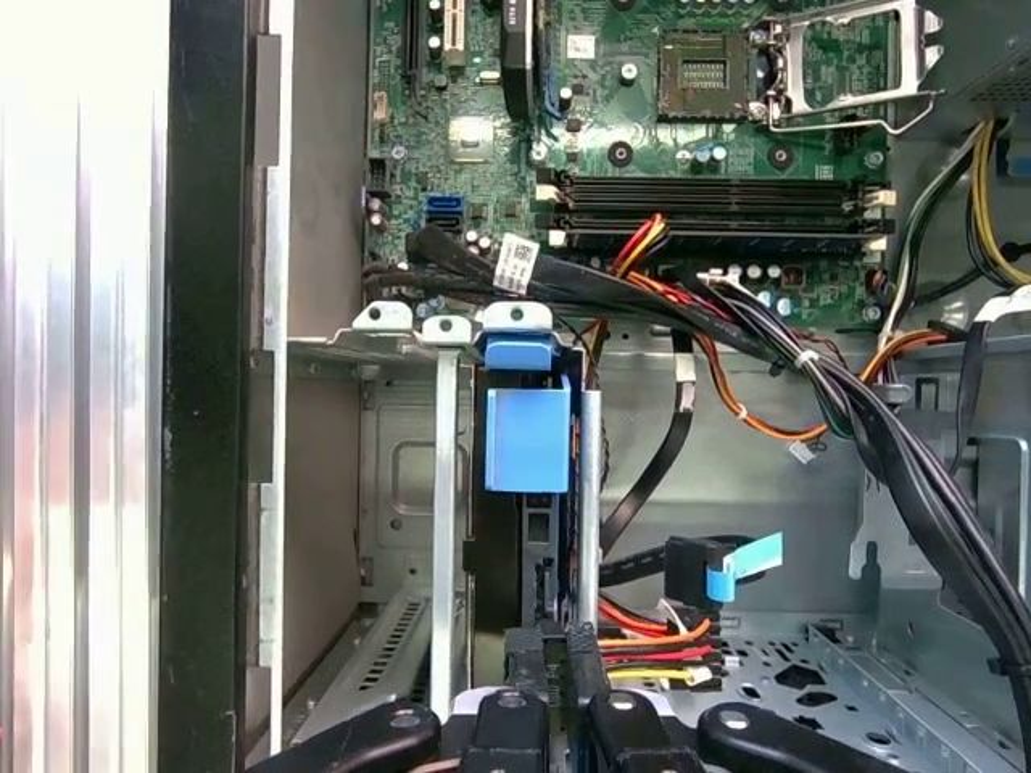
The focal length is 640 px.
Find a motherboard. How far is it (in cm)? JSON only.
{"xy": [553, 121], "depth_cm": 30.1}
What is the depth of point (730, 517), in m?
0.316
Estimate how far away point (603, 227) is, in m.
0.293
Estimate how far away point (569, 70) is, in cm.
30.2
